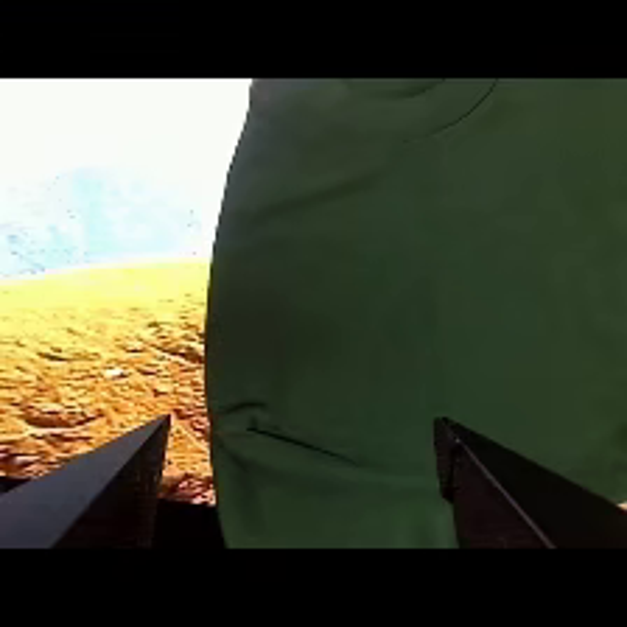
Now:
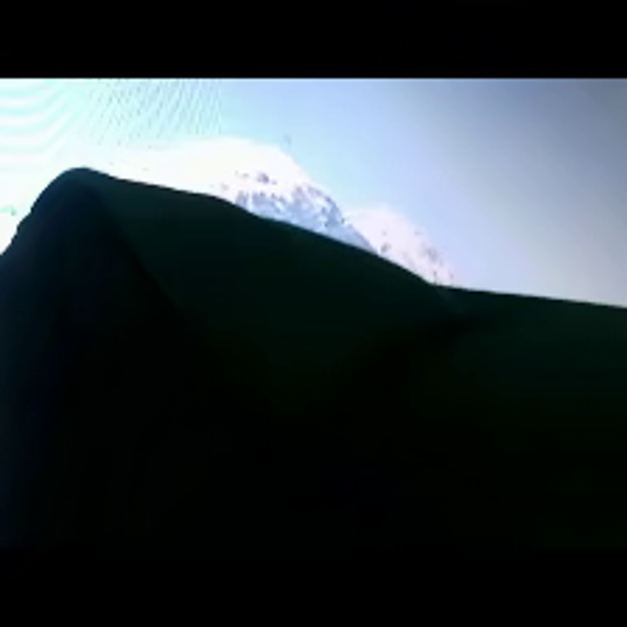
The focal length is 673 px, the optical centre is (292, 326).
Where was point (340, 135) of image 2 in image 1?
out of view
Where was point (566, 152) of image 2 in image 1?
out of view
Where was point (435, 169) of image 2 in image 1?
out of view
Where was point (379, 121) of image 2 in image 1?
out of view
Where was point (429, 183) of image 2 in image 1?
out of view
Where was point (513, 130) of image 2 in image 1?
out of view
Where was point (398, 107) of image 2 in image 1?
out of view
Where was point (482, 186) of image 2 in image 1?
out of view
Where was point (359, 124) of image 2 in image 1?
out of view
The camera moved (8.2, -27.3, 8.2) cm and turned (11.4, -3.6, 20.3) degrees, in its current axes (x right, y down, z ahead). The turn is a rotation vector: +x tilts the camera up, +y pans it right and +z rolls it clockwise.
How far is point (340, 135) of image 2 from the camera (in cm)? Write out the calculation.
Same point in image 1: out of view, so can't triangulate
Depth by eye ≈ 28.2 cm
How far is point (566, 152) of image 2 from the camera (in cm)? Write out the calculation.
Same point in image 1: out of view, so can't triangulate
Depth by eye ≈ 33.6 cm
